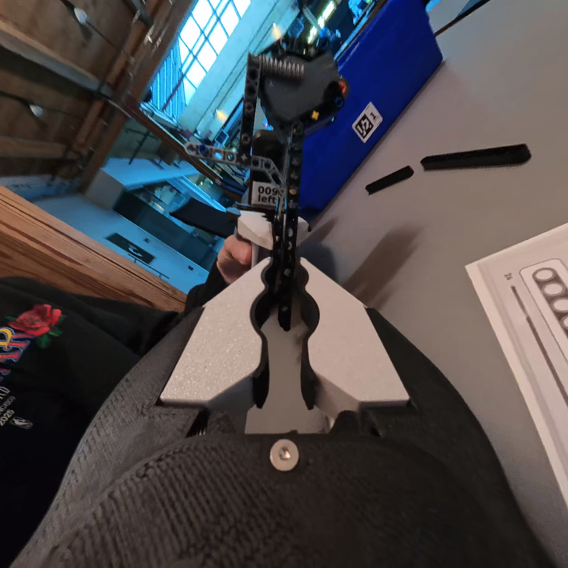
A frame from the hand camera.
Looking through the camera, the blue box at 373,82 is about 32.1 centimetres away.
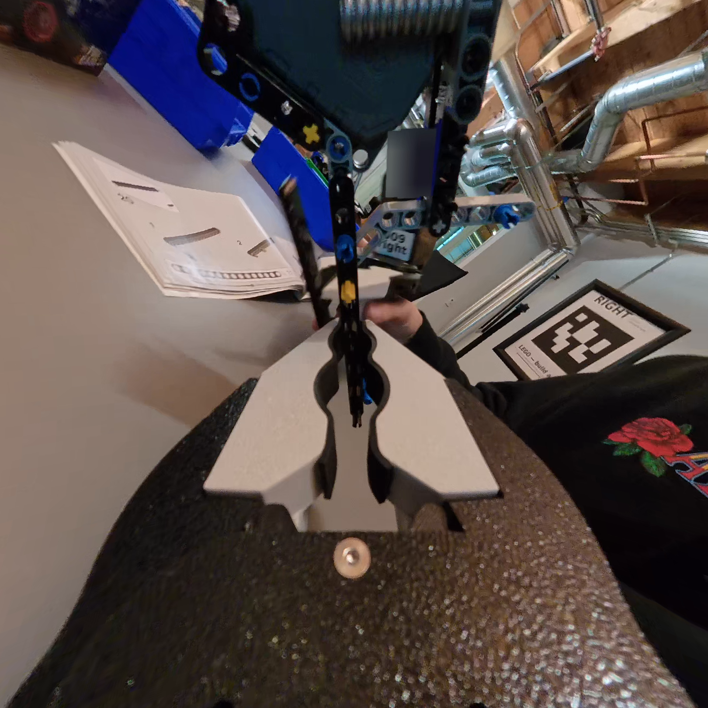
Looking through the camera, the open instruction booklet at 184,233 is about 24.6 centimetres away.
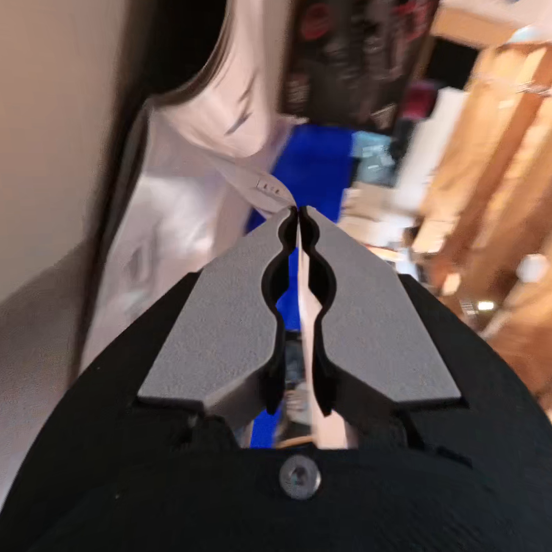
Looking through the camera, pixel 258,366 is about 7.3 centimetres away.
